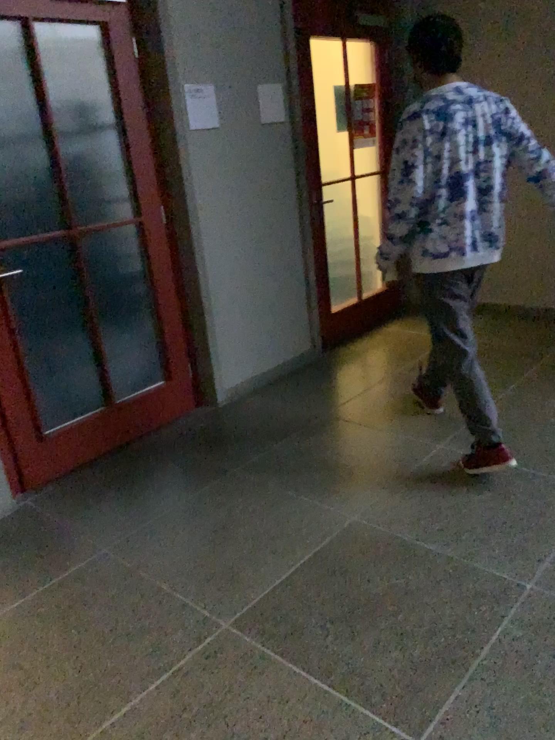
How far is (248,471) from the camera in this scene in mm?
2834

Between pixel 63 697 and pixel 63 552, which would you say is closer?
pixel 63 697

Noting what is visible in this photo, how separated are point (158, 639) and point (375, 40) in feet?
13.6

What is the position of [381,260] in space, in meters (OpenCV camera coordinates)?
(0.45, -0.44, 2.65)

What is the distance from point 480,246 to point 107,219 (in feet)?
5.68

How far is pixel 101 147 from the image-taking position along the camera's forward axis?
9.77 feet

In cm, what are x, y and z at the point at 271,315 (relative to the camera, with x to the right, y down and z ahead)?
(-3, -29, 388)

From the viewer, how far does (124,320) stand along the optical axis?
3391mm

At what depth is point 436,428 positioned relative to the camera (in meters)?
3.04

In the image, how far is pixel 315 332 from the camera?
165 inches

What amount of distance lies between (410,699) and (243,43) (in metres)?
3.20

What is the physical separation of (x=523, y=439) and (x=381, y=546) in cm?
102

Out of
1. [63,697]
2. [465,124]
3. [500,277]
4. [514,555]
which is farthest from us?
[500,277]

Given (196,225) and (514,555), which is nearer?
(514,555)

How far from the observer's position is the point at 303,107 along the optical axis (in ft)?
12.5

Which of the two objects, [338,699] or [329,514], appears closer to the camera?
[338,699]

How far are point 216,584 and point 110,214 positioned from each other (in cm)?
184

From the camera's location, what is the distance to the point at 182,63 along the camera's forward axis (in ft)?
10.1

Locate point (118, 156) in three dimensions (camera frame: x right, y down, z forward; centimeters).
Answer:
(-79, -103, 310)

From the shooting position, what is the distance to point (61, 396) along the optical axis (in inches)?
115

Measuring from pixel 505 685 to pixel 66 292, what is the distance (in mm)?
2321

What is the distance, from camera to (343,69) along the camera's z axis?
4184 millimetres

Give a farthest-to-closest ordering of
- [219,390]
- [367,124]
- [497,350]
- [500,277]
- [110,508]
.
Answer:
1. [500,277]
2. [367,124]
3. [497,350]
4. [219,390]
5. [110,508]
